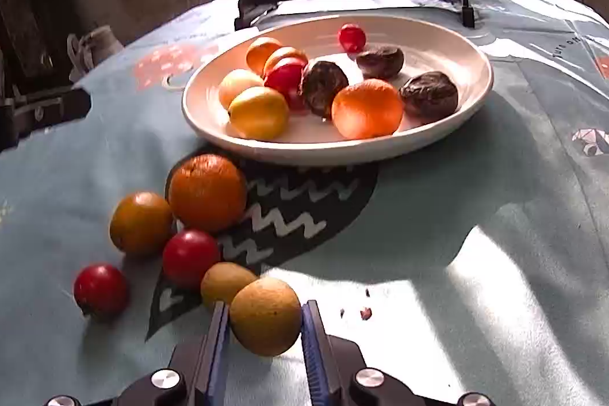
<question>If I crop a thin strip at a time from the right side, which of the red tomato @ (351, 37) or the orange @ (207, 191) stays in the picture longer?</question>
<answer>the orange</answer>
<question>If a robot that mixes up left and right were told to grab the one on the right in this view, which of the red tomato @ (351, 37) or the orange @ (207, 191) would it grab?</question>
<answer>the orange</answer>
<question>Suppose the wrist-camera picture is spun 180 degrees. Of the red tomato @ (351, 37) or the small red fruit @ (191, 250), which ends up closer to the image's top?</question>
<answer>the small red fruit</answer>
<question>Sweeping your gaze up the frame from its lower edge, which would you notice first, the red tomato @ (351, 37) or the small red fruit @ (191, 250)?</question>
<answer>the small red fruit</answer>
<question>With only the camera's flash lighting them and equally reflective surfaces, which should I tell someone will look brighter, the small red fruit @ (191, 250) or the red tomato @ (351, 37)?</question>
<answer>the small red fruit</answer>
